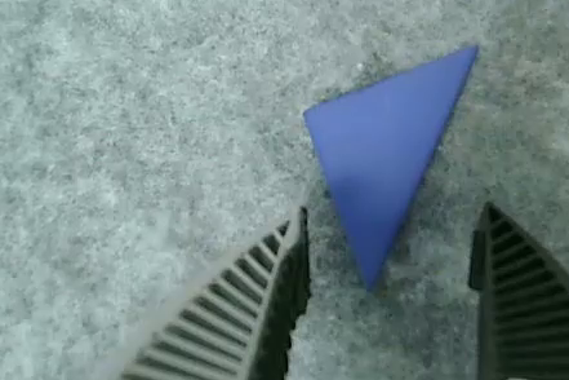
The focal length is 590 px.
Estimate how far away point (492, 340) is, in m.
0.093
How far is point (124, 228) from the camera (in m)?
0.133
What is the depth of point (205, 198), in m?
0.133
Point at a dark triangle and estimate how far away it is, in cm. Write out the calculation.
Pixel: (385, 147)
Endpoints: (304, 113), (427, 169)
Size in pixels = √((427 − 304)² + (169 − 113)²) = 135 px
Physical size ≈ 3.0 cm
Distance from the camera = focal length × physical size ÷ size in pixels = 590 × 3.0 ÷ 135 = 13.1 cm
